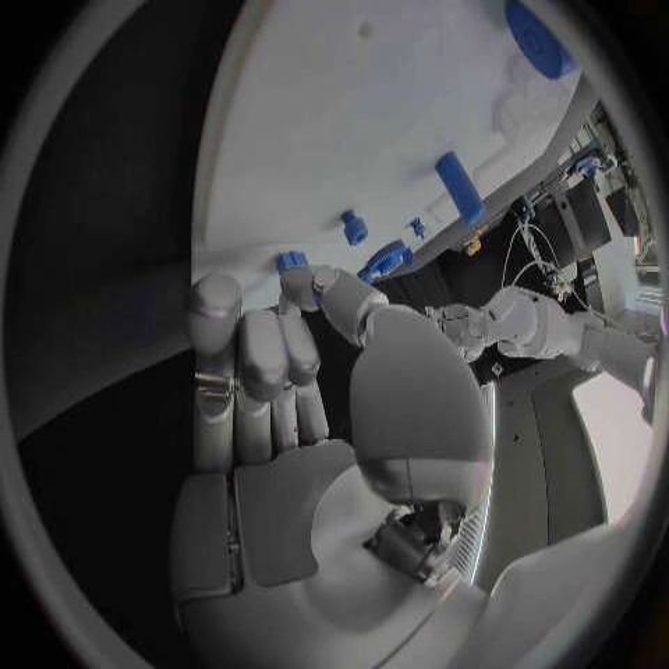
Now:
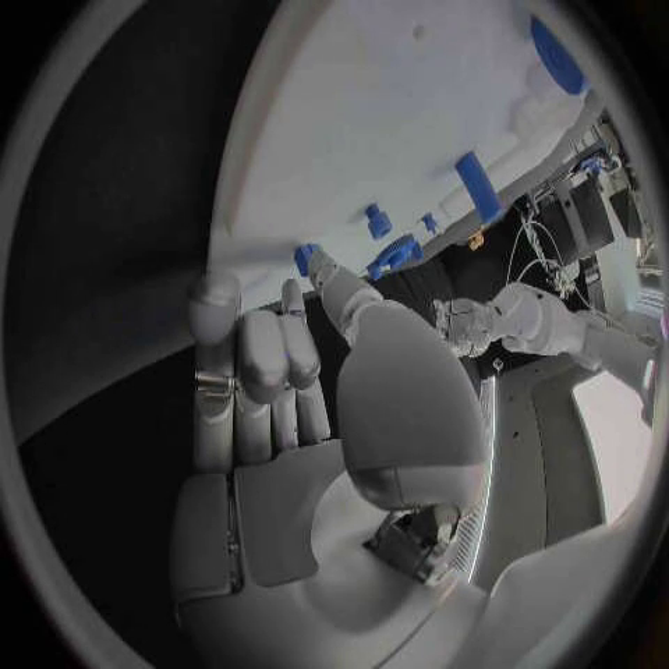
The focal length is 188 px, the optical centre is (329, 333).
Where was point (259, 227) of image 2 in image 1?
[231, 237]
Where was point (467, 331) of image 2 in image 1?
[461, 336]
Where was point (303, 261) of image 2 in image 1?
[284, 268]
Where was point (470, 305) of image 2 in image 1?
[464, 311]
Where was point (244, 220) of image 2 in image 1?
[215, 232]
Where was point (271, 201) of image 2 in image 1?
[238, 212]
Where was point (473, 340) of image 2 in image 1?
[467, 346]
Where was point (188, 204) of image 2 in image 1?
[170, 216]
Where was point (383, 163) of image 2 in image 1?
[352, 168]
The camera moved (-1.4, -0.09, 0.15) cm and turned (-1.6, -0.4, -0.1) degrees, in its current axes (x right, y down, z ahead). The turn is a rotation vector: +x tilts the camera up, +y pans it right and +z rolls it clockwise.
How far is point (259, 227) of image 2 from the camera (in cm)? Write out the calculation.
In image 1: (231, 237)
Lens distortion: too large to triangulate
Depth by eye ~ 7.2 cm
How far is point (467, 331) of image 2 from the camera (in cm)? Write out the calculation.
In image 1: (461, 336)
Lens distortion: too large to triangulate
Depth by eye ~ 34.3 cm
